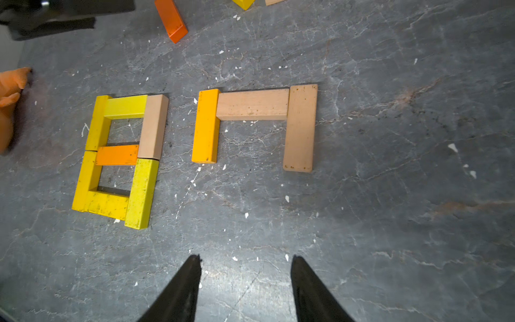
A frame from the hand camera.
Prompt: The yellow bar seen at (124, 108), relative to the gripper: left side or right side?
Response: left

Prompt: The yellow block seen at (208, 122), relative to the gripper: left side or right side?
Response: left

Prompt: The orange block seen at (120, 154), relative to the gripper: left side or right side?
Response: left

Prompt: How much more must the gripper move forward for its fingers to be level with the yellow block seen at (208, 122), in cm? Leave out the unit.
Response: 16.6

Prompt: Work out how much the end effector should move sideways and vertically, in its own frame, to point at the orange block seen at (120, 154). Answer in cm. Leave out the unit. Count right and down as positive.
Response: -19.7, 2.7

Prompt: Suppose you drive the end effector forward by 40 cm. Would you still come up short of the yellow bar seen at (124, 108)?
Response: no

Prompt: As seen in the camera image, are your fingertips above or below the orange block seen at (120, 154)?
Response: below

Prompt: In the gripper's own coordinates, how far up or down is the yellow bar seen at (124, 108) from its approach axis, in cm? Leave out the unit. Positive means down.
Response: -3.0

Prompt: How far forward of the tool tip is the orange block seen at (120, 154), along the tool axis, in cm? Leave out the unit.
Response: 18.7

